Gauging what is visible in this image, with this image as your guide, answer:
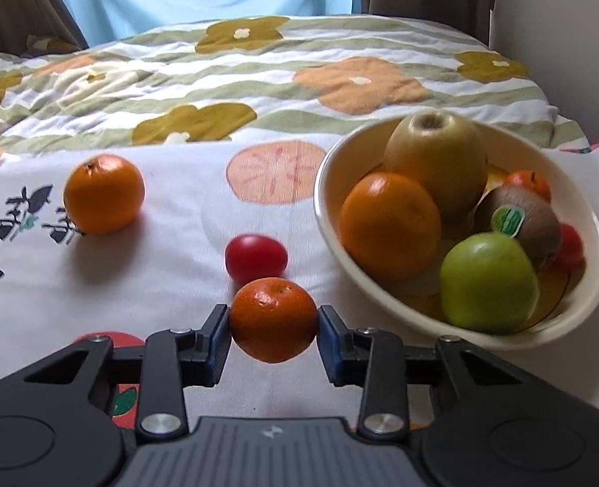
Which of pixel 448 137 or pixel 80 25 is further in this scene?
pixel 80 25

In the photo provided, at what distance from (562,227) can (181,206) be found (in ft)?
0.86

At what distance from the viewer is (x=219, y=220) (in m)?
0.26

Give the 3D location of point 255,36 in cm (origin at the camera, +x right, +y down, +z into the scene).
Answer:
(-11.8, -59.7, 97.7)

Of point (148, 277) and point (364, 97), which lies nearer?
point (148, 277)

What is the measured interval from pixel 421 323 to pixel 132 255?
18.6 centimetres

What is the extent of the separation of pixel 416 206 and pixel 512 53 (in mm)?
1269

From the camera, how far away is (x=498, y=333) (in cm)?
16.2

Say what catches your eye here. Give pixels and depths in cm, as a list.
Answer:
- small orange mandarin (273, 318): 12.6 cm
- cream oval bowl (329, 217): 20.9 cm
- green sticker (508, 221): 19.0 cm
- red fruit (570, 245): 19.3 cm

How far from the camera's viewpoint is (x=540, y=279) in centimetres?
19.9

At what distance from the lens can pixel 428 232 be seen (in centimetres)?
18.8

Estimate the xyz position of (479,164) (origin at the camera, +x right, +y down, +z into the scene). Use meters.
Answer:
(0.111, -0.047, 0.210)

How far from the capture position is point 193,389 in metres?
0.18

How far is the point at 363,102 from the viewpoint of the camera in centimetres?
71.4

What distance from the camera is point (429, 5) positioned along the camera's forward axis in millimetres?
1164

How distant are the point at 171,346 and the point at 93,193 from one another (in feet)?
0.60

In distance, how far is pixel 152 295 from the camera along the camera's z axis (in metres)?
0.22

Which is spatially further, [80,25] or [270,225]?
[80,25]
